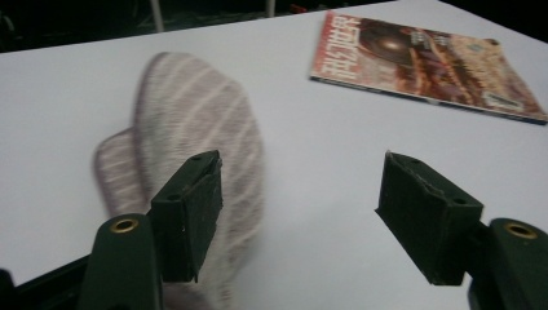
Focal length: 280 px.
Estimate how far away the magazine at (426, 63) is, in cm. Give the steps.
True size ≈ 26.5 cm
Endpoints: (319, 43), (525, 83)
Size in pixels = √((525 − 319)² + (83 − 43)²) = 210 px
Distance = focal length × true size ÷ size in pixels = 280 × 26.5 ÷ 210 = 35.3 cm
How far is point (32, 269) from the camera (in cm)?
16.0
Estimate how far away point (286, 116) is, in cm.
27.4
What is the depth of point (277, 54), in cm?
36.2
